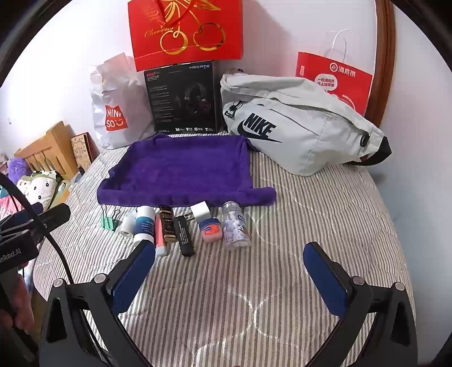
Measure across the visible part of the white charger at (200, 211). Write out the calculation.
Real size ≈ 3.0 cm
Endpoints: (197, 204), (204, 219)
Size in the image = √((204 - 197)² + (219 - 204)²) = 17 px
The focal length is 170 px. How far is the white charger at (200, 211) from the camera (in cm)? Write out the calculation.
Depth = focal length · real size / size in the image = 170 · 3.0 / 17 = 30.0 cm
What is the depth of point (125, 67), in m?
0.352
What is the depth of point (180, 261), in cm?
25.5
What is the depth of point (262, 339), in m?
0.169
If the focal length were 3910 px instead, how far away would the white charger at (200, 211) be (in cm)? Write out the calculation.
Depth = focal length · real size / size in the image = 3910 · 3.0 / 17 = 690.0 cm
